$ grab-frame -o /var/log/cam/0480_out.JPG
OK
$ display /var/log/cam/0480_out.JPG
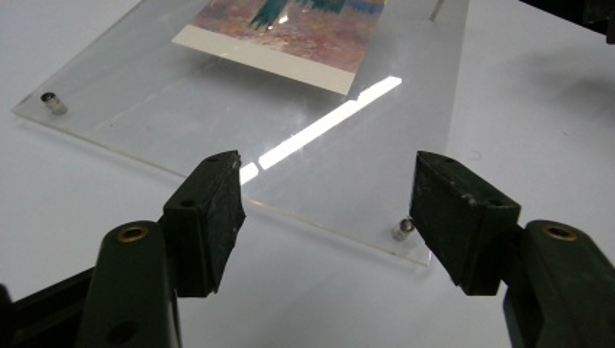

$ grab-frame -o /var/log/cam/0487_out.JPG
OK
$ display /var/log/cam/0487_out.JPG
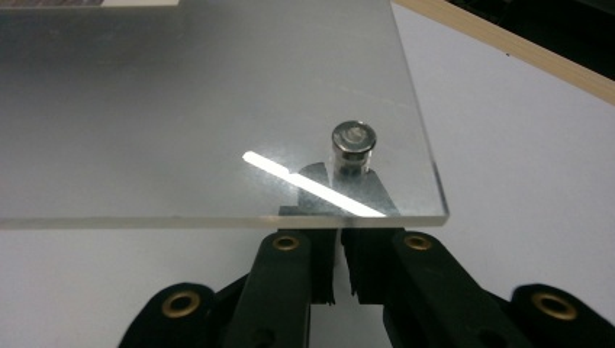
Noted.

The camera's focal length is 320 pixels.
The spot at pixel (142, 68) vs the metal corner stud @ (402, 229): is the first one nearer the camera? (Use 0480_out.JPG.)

Nope.

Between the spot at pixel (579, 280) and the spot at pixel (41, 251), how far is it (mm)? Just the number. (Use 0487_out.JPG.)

200

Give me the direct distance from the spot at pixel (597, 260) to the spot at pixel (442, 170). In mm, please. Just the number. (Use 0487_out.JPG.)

73

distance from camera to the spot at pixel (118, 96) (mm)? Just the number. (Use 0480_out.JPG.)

214

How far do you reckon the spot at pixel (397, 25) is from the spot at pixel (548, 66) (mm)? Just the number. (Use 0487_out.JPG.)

151

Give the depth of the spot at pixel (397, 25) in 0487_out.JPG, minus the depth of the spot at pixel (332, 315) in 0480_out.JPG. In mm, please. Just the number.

76

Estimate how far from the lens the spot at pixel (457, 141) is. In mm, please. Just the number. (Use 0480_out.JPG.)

228

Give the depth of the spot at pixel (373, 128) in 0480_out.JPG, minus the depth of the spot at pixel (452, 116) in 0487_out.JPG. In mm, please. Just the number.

55

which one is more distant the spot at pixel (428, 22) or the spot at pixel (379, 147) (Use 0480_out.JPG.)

spot at pixel (428, 22)

